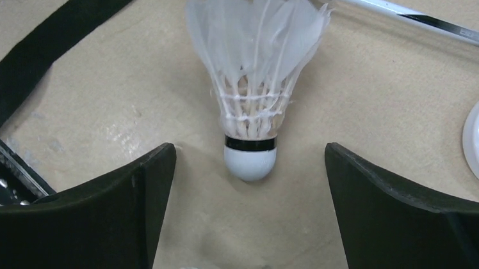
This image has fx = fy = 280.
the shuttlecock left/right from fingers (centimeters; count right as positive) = 0.3
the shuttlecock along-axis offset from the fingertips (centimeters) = 2.0
